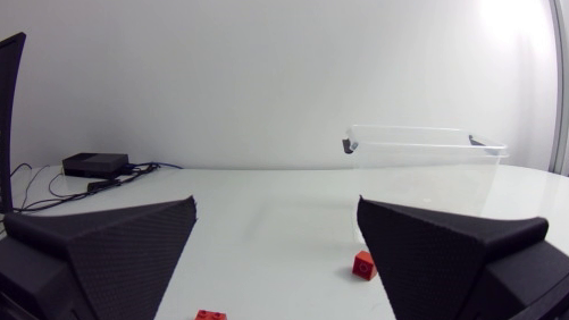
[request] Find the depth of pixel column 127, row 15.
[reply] 67.3 centimetres.
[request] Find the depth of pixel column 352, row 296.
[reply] 29.1 centimetres.
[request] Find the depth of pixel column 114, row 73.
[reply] 72.8 centimetres.
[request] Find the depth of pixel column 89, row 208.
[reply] 47.6 centimetres.
